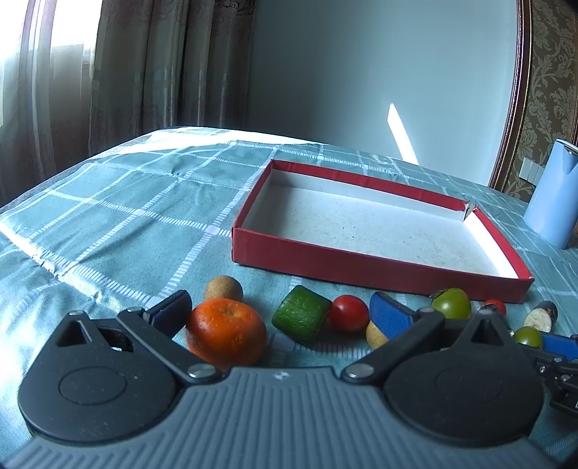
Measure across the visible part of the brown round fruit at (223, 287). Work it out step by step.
Real size ≈ 2.3 cm
Edges: (205, 287), (242, 288)
Apparent size = sqrt((242 - 205)^2 + (288 - 287)^2) = 37 px
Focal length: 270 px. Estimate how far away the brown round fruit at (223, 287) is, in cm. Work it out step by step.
Distance from the camera = focal length * real size / apparent size = 270 * 2.3 / 37 = 16.8 cm
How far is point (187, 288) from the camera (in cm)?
18.6
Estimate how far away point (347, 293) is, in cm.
20.4
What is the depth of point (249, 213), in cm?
24.8
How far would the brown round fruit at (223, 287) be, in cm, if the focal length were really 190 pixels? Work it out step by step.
Distance from the camera = focal length * real size / apparent size = 190 * 2.3 / 37 = 11.8 cm
